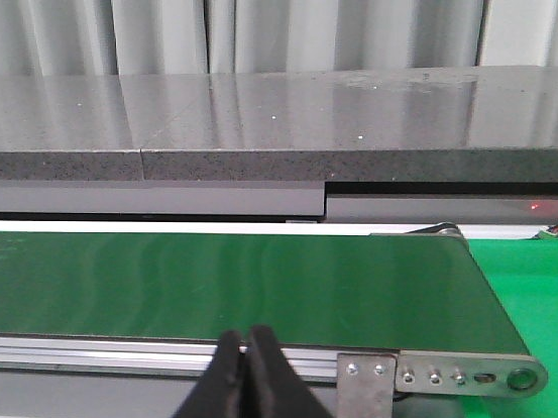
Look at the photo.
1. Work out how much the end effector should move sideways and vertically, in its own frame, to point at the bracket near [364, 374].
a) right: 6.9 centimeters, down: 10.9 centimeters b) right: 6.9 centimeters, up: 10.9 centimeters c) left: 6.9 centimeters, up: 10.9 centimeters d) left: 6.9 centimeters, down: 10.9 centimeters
a) right: 6.9 centimeters, down: 10.9 centimeters
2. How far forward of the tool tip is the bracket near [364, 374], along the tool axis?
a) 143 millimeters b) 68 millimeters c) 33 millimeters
a) 143 millimeters
